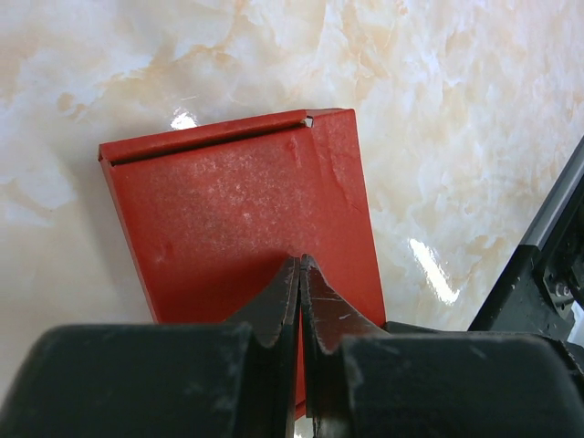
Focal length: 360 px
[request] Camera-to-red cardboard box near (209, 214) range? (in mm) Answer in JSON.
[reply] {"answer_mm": 127}
